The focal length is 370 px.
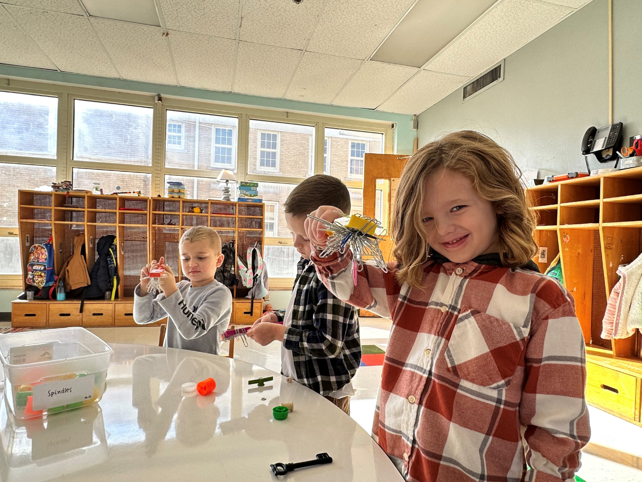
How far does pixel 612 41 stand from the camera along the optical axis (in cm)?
285

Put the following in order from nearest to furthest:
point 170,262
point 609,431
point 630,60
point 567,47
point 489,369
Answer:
1. point 489,369
2. point 609,431
3. point 630,60
4. point 567,47
5. point 170,262

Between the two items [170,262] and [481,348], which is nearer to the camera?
[481,348]

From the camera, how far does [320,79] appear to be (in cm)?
462

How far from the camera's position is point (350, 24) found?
3.43 meters

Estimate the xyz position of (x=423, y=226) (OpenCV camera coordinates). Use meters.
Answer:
(0.23, -0.03, 0.84)

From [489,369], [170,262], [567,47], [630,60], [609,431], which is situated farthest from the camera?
[170,262]

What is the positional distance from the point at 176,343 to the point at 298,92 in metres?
4.20

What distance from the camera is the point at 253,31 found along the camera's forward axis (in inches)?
142

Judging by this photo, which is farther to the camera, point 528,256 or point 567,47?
point 567,47

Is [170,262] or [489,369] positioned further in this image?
[170,262]

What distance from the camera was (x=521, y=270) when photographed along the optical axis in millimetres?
792

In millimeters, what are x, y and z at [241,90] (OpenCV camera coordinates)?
(-1093, -2064, 5109)

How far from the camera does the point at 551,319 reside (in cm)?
71

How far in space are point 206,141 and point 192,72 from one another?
1.02 metres

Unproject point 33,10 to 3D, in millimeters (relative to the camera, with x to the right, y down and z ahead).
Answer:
(-2587, -2077, 3348)

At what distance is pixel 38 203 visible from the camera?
4539 mm

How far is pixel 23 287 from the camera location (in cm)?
445

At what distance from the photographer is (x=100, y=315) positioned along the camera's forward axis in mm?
4445

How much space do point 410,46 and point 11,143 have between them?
4.99 metres

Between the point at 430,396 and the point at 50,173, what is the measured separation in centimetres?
567

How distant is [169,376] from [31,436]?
36cm

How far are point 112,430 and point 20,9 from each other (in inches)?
167
